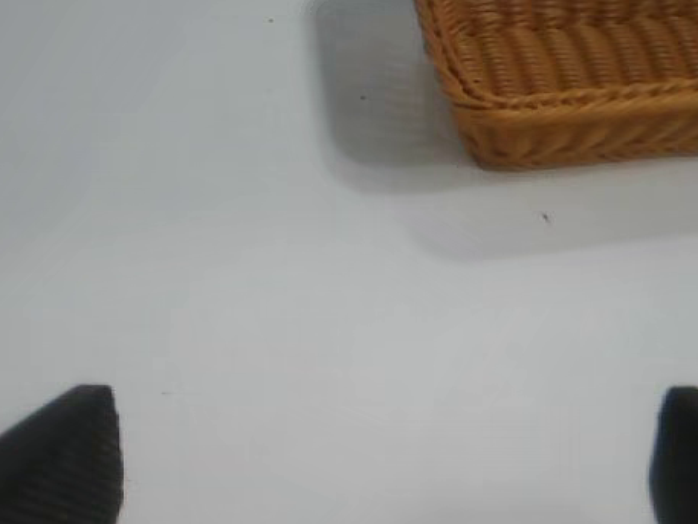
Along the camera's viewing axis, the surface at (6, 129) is 46 cm out.
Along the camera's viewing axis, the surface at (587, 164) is 43 cm out.
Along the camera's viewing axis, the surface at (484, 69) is 48 cm out.
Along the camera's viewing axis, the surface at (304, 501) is 33 cm out.
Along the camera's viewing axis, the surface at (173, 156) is 45 cm out.
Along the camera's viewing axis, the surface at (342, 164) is 44 cm out.
